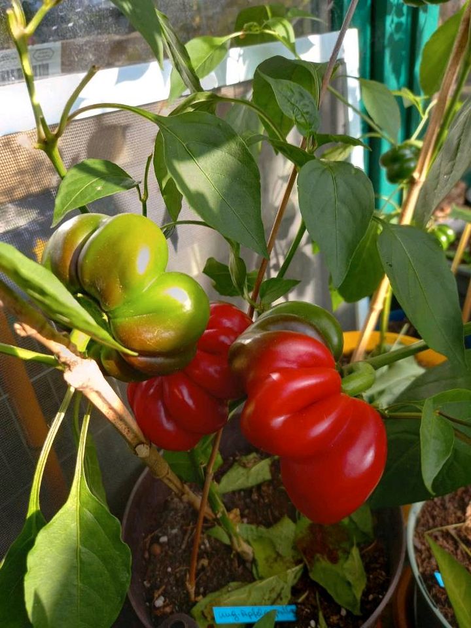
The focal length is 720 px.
> How far away does the small green pepper located at column 131, row 288 sit from the point where this was shot?
about 11.2 inches
> What's the depth of the red pepper with lobes located at column 307, row 418 in this frame?
about 12.4 inches
> How far would I have to move to get from the red pepper with lobes located at column 307, row 418 to the green leaf located at column 421, row 285 in a straight line?
about 3.1 inches
> Estimate the distance from the camera to the blue plant label located at column 252, row 613.
about 16.6 inches
